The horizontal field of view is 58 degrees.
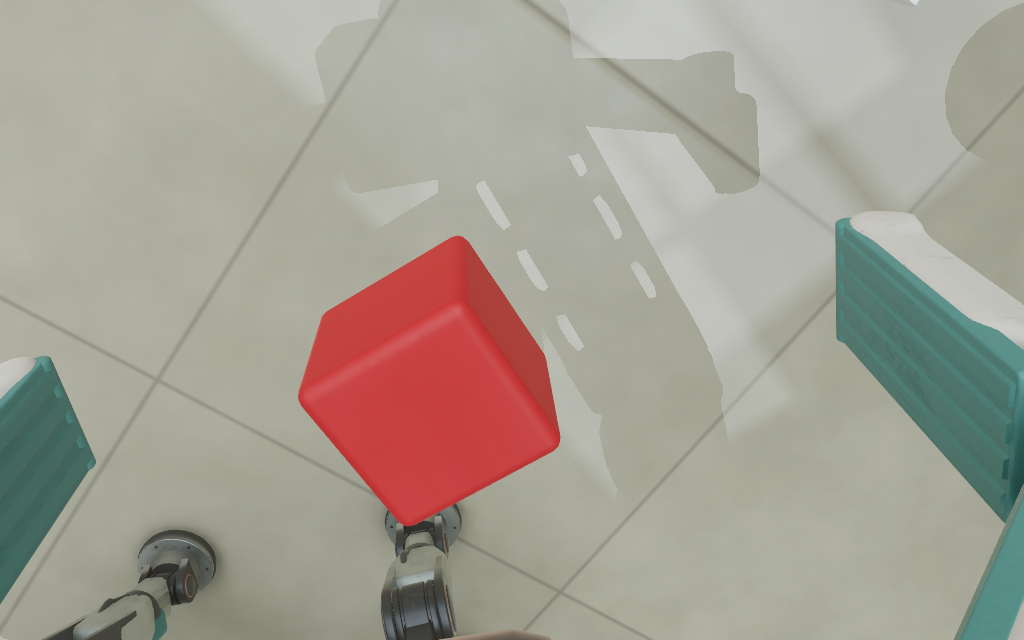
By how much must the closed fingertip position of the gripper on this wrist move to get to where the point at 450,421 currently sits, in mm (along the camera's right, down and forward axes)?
(-1, 16, 11)

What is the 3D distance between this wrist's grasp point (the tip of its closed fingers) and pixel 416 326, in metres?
0.008

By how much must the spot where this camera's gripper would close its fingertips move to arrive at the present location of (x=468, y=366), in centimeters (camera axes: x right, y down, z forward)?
(0.3, 0.5, 0.5)

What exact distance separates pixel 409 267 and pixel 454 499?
0.171 ft

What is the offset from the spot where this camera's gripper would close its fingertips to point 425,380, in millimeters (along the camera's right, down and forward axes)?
(-5, 7, 6)

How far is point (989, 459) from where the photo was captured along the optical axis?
0.123m

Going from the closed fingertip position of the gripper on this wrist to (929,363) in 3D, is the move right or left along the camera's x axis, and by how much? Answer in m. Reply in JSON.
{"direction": "right", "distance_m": 0.073}

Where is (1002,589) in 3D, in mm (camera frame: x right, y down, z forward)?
(45, 24, 83)

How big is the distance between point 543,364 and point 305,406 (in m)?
0.058

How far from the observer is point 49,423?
0.536ft

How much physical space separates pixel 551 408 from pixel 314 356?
51mm

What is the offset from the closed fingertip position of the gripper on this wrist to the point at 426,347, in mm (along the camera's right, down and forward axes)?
(-5, 1, 3)

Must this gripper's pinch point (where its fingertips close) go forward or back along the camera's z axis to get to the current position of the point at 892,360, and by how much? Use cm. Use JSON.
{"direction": "back", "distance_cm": 2.3}

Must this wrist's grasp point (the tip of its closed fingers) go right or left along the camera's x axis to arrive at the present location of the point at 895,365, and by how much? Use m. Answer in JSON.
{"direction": "right", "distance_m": 0.073}

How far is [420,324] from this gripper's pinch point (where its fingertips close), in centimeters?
0.7

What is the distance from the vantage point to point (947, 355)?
131 mm

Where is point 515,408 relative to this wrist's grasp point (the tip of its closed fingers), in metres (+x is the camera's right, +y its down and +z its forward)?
(0.012, 0.013, 0.010)

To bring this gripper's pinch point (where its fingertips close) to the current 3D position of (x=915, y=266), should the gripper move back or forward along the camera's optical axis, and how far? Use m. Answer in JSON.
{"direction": "back", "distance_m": 0.031}

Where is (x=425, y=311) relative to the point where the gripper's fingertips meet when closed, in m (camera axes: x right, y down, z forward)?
(-0.005, -0.006, 0.005)

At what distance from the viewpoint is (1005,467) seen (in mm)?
120
